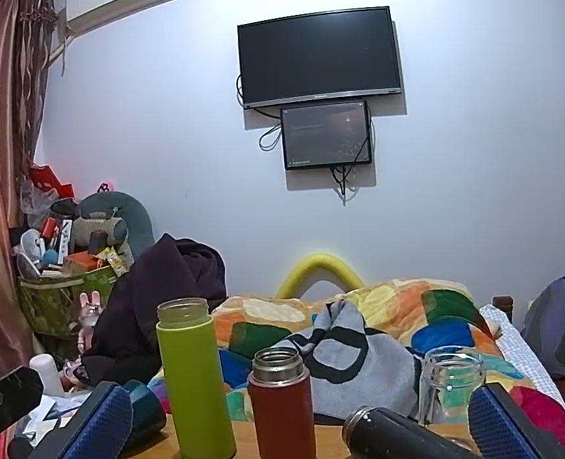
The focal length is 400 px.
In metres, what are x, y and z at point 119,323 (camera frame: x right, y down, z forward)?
(-0.484, 0.268, 1.100)

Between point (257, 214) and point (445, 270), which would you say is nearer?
point (445, 270)

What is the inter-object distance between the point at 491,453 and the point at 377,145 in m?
1.83

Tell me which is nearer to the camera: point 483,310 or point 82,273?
point 483,310

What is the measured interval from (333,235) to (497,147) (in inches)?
35.61

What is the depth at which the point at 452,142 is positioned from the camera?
5.672 ft

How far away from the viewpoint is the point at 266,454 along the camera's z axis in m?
0.36

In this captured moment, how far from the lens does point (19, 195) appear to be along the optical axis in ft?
6.50

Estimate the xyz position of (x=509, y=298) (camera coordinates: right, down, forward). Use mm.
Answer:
(755, 214, 1172)

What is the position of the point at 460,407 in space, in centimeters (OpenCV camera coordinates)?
(16.7, 16.3, 32.3)

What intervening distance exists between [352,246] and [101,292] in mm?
1212

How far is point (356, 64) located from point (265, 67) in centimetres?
42.6

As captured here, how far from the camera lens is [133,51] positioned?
2023 millimetres

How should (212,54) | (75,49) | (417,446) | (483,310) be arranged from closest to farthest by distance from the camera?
1. (417,446)
2. (483,310)
3. (212,54)
4. (75,49)

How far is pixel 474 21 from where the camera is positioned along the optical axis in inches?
63.70

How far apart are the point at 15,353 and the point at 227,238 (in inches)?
49.47

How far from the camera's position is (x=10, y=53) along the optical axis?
6.052 ft

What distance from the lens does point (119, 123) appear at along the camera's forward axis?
2089 mm

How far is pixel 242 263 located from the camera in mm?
2035

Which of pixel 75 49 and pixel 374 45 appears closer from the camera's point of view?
pixel 374 45

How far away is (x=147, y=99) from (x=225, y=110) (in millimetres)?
472

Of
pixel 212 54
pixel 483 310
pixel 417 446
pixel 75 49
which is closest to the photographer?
pixel 417 446

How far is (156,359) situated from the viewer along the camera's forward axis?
930mm
